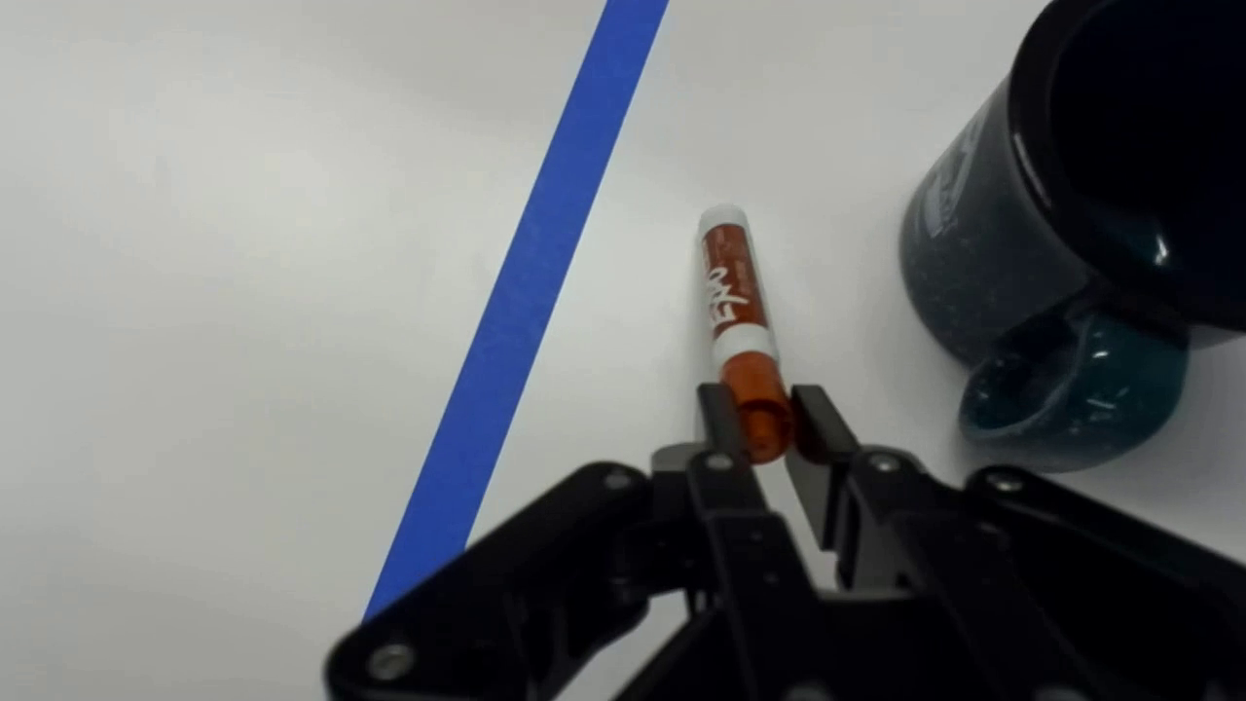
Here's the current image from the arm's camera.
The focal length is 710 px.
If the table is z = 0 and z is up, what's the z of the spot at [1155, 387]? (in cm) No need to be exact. 8
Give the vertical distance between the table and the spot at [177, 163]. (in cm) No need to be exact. 0
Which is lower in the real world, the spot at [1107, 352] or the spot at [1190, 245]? spot at [1190, 245]
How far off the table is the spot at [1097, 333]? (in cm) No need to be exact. 8
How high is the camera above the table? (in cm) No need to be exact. 25
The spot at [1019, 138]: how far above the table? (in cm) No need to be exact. 9
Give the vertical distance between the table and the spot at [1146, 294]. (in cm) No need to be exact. 9
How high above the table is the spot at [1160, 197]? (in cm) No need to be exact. 2
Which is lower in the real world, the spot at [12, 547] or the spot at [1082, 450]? spot at [12, 547]
